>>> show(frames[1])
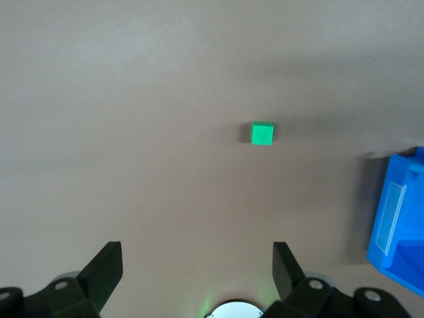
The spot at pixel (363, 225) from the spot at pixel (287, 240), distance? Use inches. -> 6.6
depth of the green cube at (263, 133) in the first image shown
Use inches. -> 18.1
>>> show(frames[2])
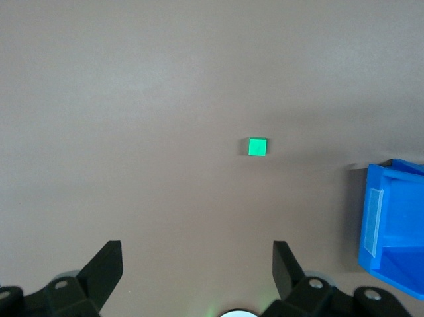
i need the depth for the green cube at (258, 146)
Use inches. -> 21.9
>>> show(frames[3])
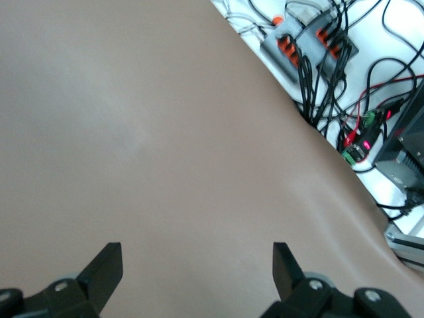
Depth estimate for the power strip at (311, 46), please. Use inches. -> 18.2
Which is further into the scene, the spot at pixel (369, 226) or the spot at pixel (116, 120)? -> spot at pixel (369, 226)
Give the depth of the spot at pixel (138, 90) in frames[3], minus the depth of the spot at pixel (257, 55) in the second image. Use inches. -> -5.5
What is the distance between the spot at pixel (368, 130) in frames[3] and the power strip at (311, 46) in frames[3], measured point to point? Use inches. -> 7.3
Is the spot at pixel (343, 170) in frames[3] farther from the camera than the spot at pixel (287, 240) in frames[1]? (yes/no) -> no
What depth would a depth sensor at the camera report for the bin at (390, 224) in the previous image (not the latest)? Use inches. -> 23.7
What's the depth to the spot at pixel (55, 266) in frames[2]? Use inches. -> 27.4
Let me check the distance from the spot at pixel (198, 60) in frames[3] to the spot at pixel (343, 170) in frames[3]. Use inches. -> 12.4
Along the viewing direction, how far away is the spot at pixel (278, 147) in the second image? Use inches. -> 22.8
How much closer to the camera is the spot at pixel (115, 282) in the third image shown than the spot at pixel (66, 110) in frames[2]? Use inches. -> 17.6
